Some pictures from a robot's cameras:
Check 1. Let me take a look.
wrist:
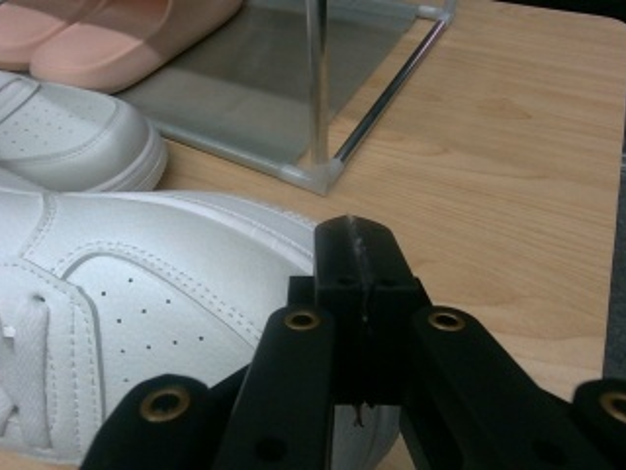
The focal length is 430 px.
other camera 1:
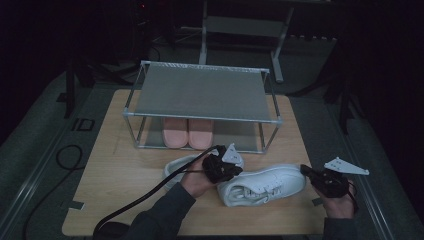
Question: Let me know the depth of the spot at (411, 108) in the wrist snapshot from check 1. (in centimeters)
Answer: 32.8 centimetres

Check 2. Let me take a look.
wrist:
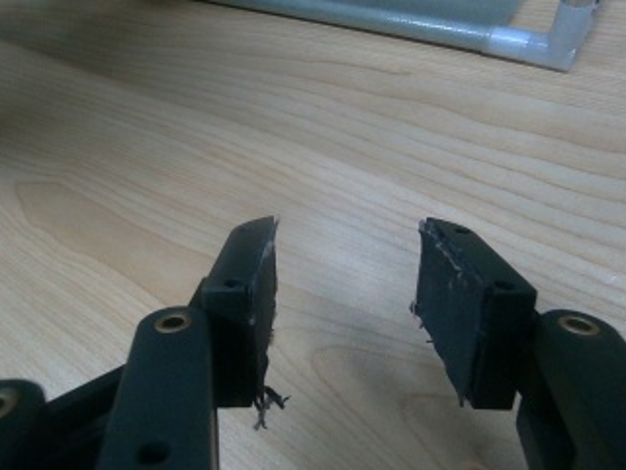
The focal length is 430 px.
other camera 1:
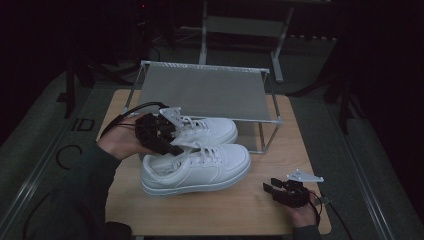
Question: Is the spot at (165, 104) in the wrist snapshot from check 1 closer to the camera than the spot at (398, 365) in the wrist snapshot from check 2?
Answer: No

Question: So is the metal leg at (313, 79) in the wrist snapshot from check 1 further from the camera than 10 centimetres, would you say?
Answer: Yes

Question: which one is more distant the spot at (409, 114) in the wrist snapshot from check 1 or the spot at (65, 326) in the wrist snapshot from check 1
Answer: The spot at (409, 114) in the wrist snapshot from check 1

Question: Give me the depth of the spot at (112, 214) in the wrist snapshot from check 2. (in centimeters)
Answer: 17.9 centimetres

